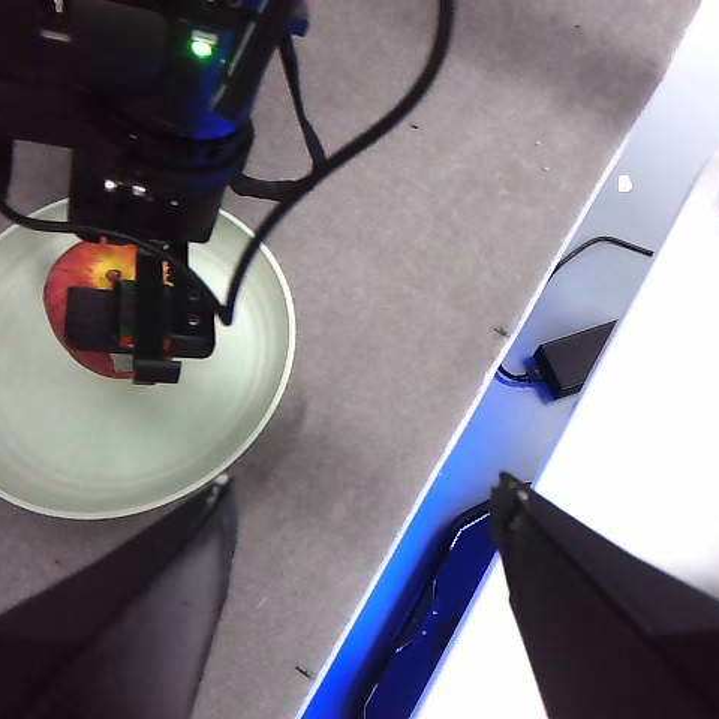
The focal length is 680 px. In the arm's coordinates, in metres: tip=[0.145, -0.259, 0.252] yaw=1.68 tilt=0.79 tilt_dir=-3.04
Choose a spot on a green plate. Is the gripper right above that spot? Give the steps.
Green plate: at (24, 435)
Going straight down, the gripper lands at: (366, 607)
Error right in the picture ≈ -0.189 m
Error up in the picture ≈ 0.090 m
Picture right, in the arm's axes = (cos(yaw), sin(yaw)) = (cos(1.68), sin(1.68)) = (-0.109, 0.994)
Picture up, in the arm's axes = (-sin(yaw), cos(yaw)) = (-0.994, -0.109)
Move = error right · picture right + error up · picture up = -0.189 · (-0.109, 0.994) + 0.090 · (-0.994, -0.109) = (-0.069, -0.198) m
Target = tip + move = (0.145, -0.259) + (-0.069, -0.198) = (0.076, -0.457) m
Length of the move = √((-0.069)² + (-0.198)²) = 0.210 m
Lined up (within 0.02 m)? 0.210 ≥ 0.02, so no
